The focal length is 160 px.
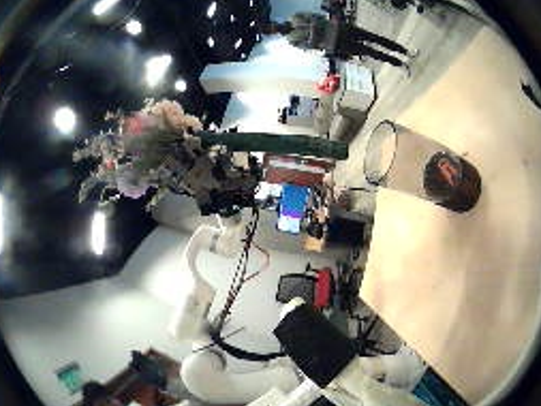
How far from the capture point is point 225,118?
464.5 cm

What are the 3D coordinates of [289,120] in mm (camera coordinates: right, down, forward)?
(535, -2350, 4317)

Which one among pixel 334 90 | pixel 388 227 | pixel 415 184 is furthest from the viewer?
pixel 334 90

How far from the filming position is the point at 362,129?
8.397ft

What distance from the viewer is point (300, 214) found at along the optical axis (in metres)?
2.029

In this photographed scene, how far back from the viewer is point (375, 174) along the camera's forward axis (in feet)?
0.946

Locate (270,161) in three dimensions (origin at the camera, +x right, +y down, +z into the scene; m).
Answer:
(-0.002, -1.173, 4.468)

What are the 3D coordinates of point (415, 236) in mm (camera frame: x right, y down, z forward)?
(430, 89, 363)

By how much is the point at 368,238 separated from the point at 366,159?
6.297 feet

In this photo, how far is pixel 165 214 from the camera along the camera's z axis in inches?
102.47

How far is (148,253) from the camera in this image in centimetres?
221.9

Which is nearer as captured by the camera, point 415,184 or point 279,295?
point 415,184

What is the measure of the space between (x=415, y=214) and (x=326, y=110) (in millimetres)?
3608

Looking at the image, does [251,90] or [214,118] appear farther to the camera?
[214,118]

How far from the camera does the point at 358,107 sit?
2.325 meters

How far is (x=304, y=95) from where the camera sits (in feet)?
11.283

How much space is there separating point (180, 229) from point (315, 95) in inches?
164.31

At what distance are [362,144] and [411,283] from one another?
280.9cm

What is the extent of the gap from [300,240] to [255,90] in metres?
3.592

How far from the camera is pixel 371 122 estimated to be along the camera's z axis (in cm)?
222.9

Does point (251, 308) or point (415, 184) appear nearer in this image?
point (415, 184)

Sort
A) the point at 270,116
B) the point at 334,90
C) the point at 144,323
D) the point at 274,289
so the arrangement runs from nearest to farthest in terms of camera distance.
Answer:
the point at 144,323, the point at 274,289, the point at 334,90, the point at 270,116

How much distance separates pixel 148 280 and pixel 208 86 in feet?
14.138
